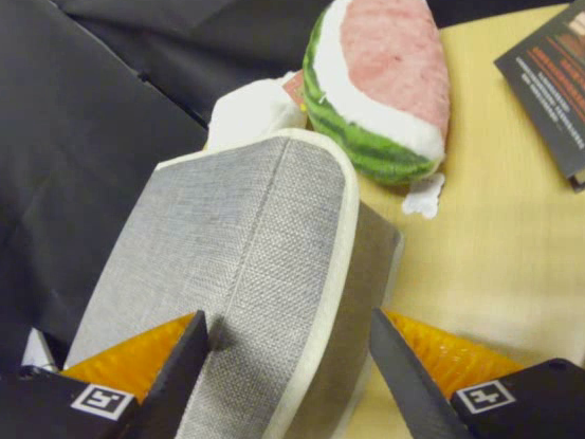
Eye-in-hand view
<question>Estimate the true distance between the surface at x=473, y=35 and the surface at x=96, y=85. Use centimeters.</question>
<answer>~92.1cm</answer>
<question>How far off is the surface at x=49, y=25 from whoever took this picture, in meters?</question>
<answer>~0.599m</answer>
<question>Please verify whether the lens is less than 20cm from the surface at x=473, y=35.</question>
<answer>No</answer>
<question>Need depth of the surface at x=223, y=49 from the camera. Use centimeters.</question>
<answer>~68.7cm</answer>
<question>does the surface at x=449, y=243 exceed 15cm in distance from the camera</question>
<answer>Yes</answer>
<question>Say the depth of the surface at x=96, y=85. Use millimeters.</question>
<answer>~769mm</answer>
